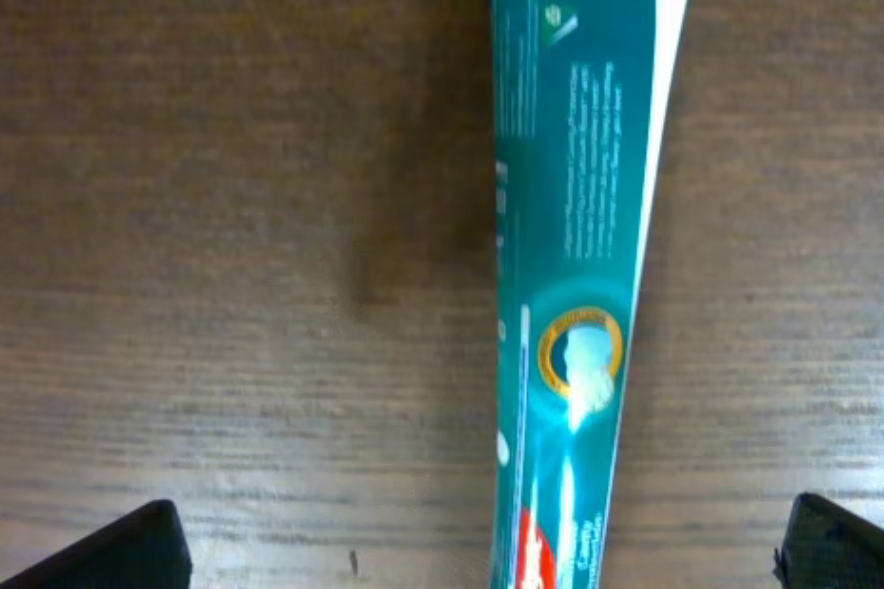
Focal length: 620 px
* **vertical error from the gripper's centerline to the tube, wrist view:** up by 71mm
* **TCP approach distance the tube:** 30mm
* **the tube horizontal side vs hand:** right
